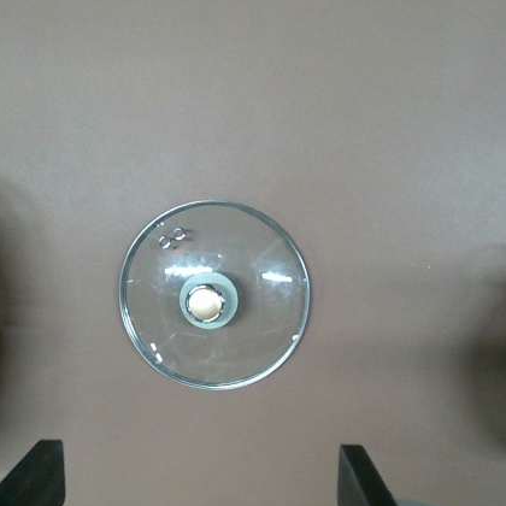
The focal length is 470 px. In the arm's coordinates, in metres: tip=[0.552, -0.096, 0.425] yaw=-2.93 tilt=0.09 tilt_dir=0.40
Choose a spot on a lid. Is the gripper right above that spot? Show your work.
Lid: pixel (216, 288)
Where the gripper would land: (254, 306)
Error right in the image ≈ -0.041 m
Error up in the image ≈ 0.027 m
Image right, in the arm's axes = (cos(yaw), sin(yaw)) = (cos(-2.93), sin(-2.93)) = (-0.978, -0.210)
Image up, in the arm's axes = (-sin(yaw), cos(yaw)) = (0.210, -0.978)
Move = error right * image right + error up * image up = -0.041 * (-0.978, -0.210) + 0.027 * (0.210, -0.978) = (0.046, -0.018) m
New position = tip + move = (0.552, -0.096) + (0.046, -0.018) = (0.598, -0.114) m
Length of the move = sqrt(0.046^2 + (-0.018)^2) = 0.049 m
Lined up (within 0.02 m)? 0.049 >= 0.02, so no
